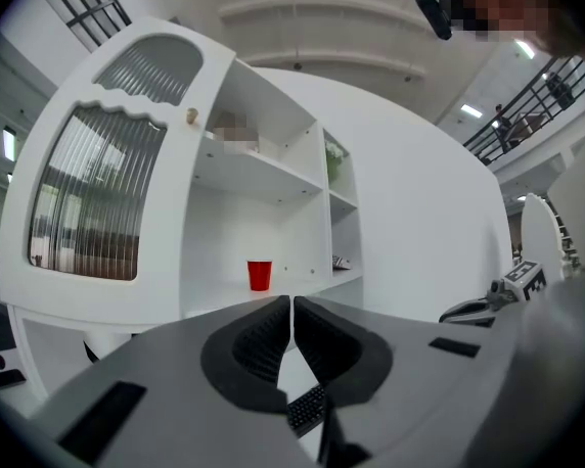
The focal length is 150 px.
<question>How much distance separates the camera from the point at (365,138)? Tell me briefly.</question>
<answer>The z-distance from the camera to the point at (365,138) is 97.6cm.</answer>
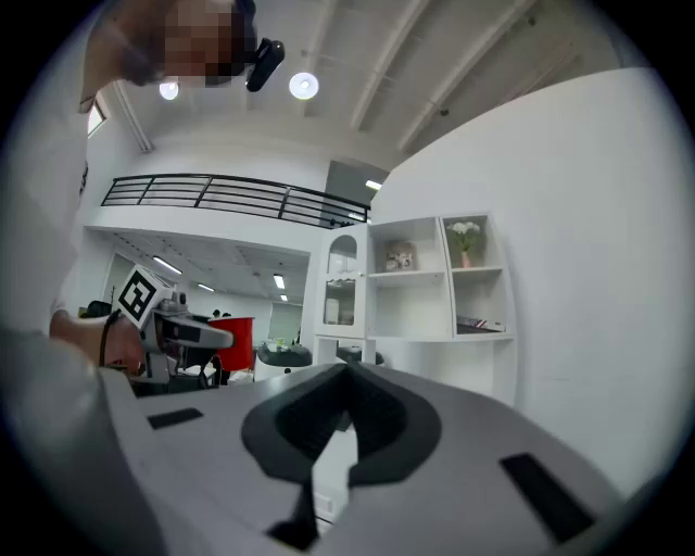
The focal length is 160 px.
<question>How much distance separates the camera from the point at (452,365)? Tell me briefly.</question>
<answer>The z-distance from the camera to the point at (452,365) is 97.4cm.</answer>
